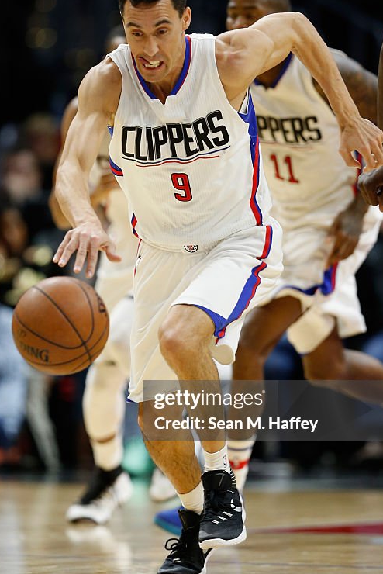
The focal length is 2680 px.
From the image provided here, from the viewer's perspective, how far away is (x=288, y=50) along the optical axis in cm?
968

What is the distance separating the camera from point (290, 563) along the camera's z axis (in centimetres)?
1001

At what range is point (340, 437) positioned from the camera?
19673 mm

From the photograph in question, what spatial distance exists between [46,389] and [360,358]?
27.3ft

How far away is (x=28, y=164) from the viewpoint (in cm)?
2353

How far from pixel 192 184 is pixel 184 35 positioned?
0.53 meters

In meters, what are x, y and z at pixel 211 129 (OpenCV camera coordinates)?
(0.07, -0.54, 9.24)

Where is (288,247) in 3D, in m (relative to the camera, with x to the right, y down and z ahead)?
(0.44, -0.18, 12.24)

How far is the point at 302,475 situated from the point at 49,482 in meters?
2.17

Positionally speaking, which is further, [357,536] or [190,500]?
[357,536]

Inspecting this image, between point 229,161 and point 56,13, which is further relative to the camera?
point 56,13

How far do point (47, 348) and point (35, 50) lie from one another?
18.8 meters

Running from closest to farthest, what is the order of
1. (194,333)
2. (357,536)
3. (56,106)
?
1. (194,333)
2. (357,536)
3. (56,106)

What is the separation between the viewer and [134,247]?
42.8 ft

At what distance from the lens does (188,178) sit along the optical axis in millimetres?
9257

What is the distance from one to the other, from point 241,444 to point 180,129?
2.83 m

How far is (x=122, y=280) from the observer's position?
13219 millimetres

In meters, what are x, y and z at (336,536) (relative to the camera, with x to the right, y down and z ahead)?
(0.66, 1.14, 12.24)

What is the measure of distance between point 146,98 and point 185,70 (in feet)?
0.56

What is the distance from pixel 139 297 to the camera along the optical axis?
9587 mm

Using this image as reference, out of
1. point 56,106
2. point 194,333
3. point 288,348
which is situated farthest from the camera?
point 56,106

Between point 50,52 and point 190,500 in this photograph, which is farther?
point 50,52

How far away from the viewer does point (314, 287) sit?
12.0 m
